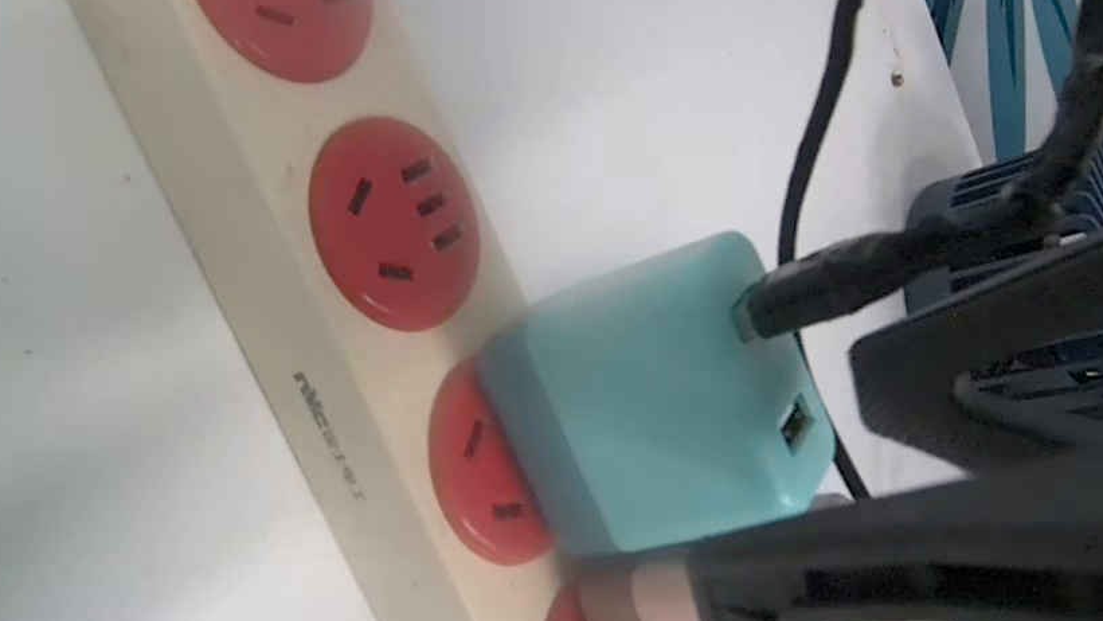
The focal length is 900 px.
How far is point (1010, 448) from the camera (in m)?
0.134
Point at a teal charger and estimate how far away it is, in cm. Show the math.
Location: (668, 430)
Opposite edges: (522, 466), (800, 356)
Span in the image = √((800 - 522)² + (466 - 356)²) = 299 px
True span ≈ 4.9 cm
Distance = focal length · true span / span in the image = 900 · 4.9 / 299 = 14.7 cm
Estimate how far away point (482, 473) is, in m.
0.162
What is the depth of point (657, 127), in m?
0.274
